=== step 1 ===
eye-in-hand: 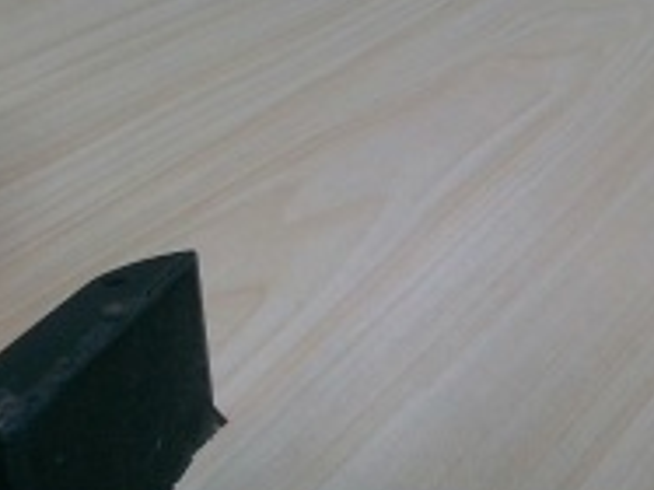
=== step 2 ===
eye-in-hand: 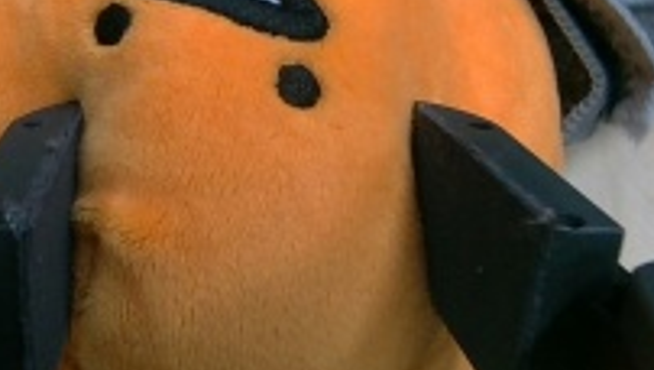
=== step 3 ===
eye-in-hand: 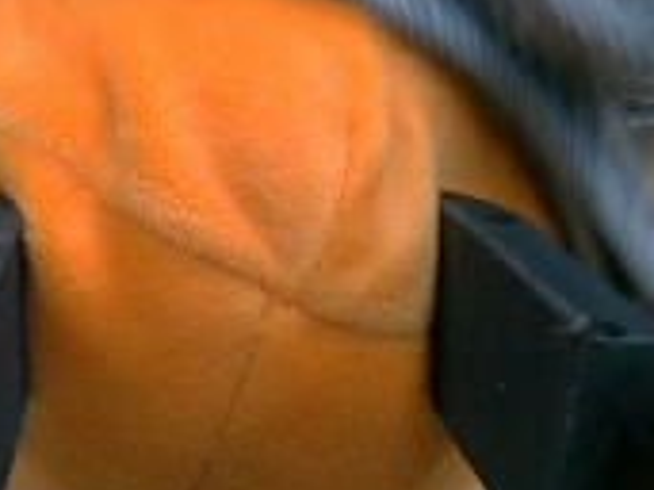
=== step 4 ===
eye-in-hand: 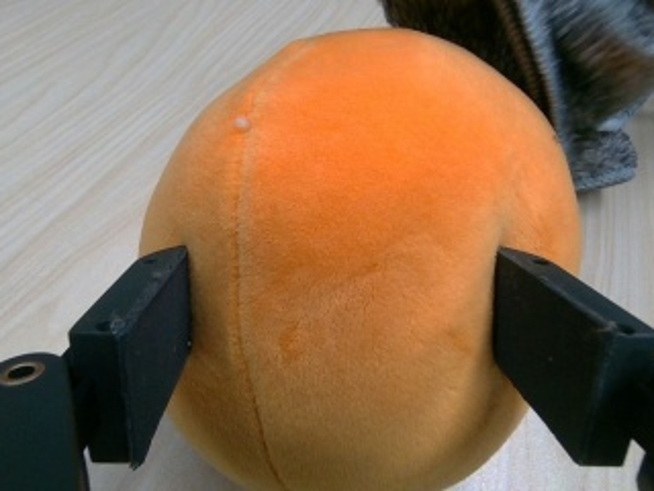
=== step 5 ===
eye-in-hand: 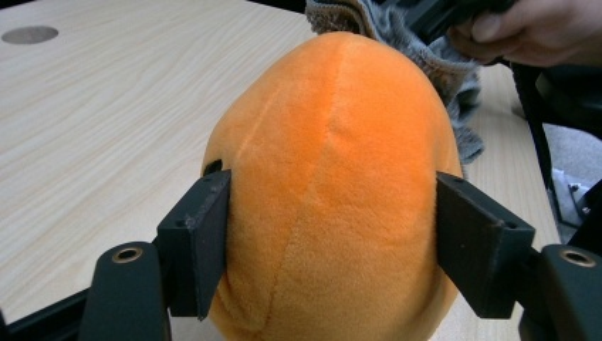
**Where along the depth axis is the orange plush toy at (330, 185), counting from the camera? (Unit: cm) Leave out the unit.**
7.6

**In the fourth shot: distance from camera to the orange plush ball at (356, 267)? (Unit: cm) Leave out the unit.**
8.0

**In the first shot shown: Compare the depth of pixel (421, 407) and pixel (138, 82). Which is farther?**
pixel (138, 82)

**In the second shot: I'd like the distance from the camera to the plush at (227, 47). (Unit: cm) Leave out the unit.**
8.7

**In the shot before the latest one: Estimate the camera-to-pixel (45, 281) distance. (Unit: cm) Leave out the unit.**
17.6

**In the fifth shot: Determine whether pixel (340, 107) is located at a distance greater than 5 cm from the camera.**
Yes

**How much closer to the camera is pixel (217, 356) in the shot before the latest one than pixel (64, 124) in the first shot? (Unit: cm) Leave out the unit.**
16.5

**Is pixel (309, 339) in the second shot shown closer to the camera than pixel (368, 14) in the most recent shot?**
Yes

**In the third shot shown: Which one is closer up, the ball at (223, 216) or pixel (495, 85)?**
ball at (223, 216)

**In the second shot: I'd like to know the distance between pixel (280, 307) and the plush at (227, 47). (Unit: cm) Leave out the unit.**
3.2

